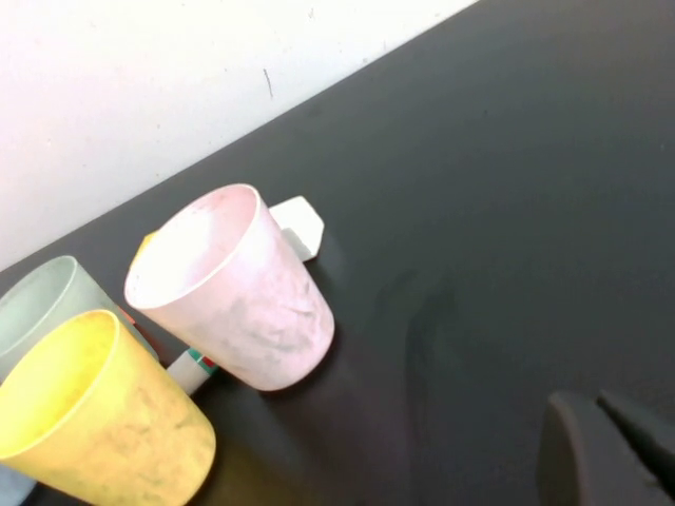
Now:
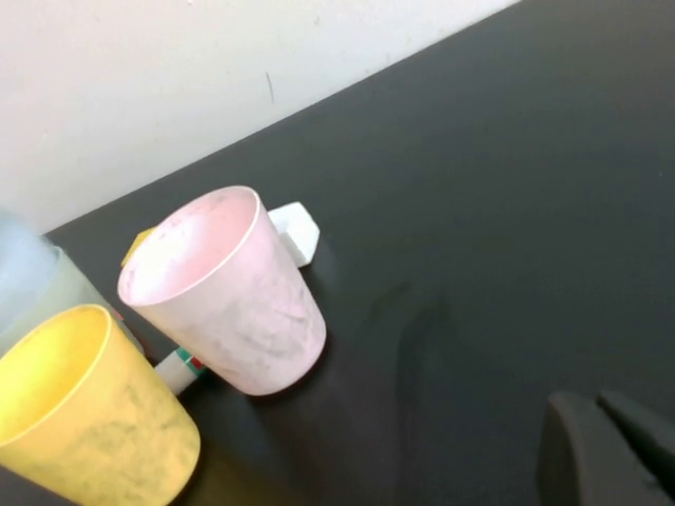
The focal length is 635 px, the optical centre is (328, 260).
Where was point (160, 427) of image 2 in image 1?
[175, 427]
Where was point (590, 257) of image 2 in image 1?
[594, 236]
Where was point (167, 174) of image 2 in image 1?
[171, 175]
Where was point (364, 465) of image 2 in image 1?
[377, 455]
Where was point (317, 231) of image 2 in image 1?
[322, 224]
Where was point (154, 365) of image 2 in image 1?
[166, 366]
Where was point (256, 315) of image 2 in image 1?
[263, 312]
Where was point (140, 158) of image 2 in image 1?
[144, 161]
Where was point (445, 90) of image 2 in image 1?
[443, 75]
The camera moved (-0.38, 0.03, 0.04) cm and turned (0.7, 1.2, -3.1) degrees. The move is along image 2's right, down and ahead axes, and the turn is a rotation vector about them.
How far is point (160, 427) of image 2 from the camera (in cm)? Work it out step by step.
In image 1: (175, 427)
Lens distortion: small
With the camera's turn undone = (175, 427) rotated by (-0.7, -1.2, 3.1) degrees = (151, 427)
Disparity in x = 151 − 160 = -9 px, too small to triangulate
Depth ≈ 24.5 cm
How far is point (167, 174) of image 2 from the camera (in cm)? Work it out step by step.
In image 1: (171, 175)
Lens distortion: small
With the camera's turn undone = (171, 175) rotated by (-0.7, -1.2, 3.1) degrees = (162, 174)
Disparity in x = 162 − 167 = -5 px, too small to triangulate
Depth ≈ 52.4 cm
